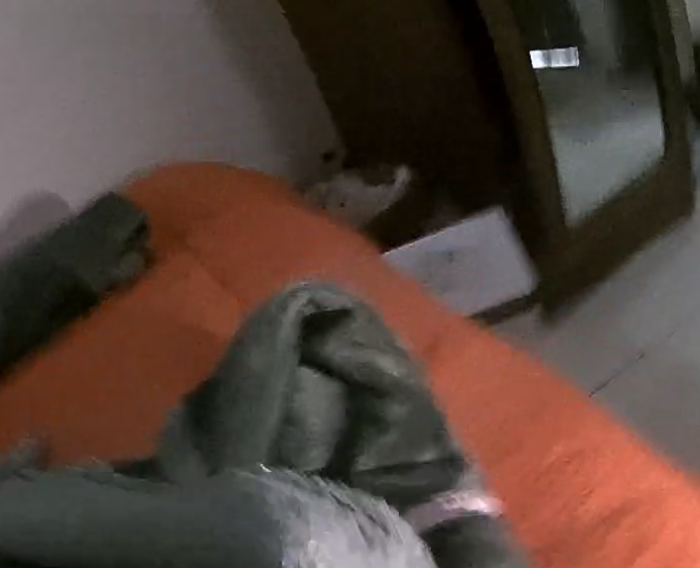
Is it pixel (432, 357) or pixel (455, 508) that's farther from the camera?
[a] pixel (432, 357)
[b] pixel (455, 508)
[a]
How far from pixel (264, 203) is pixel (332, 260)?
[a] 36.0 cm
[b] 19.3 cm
[b]
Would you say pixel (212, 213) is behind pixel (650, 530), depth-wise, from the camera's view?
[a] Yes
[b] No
[a]
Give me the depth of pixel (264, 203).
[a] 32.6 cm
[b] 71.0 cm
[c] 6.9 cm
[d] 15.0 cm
[b]
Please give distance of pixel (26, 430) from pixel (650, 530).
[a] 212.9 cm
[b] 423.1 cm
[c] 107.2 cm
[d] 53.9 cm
[d]
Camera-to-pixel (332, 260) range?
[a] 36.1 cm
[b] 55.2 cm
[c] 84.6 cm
[b]
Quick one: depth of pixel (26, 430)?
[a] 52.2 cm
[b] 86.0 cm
[a]
